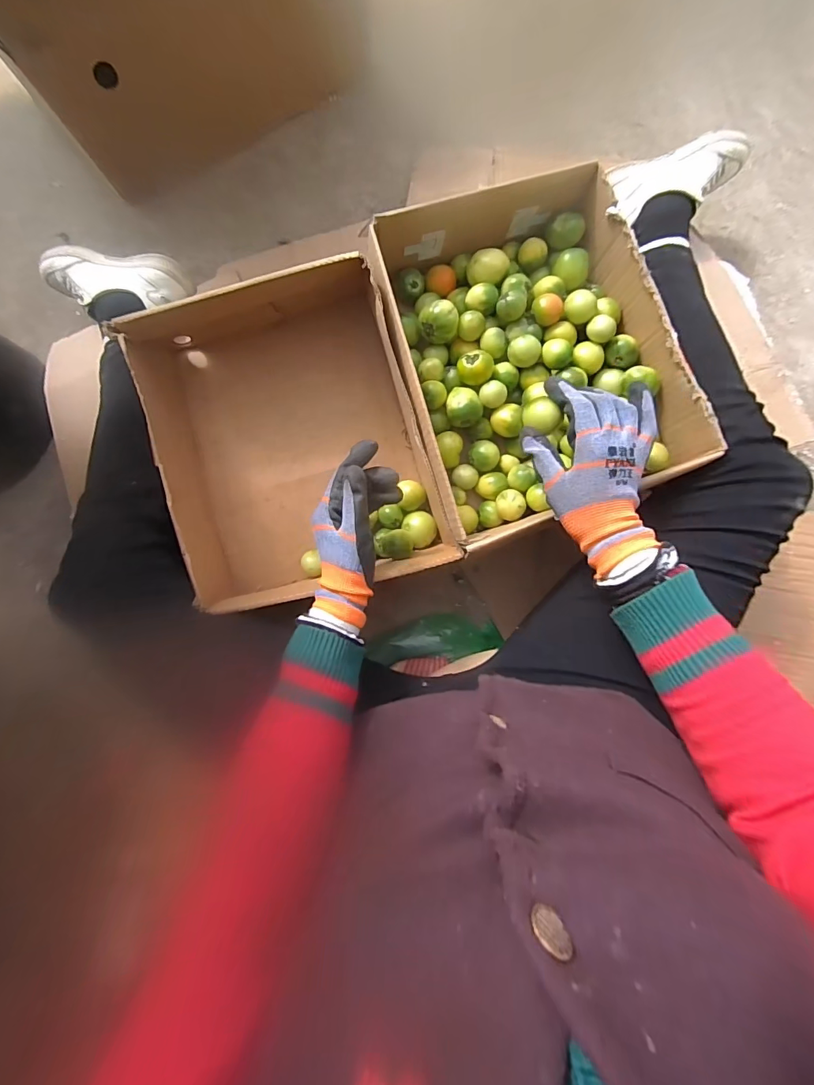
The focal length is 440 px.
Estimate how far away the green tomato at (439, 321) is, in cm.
51.7
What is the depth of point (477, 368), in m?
0.493
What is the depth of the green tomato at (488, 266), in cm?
53.0
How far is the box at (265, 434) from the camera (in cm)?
50.2
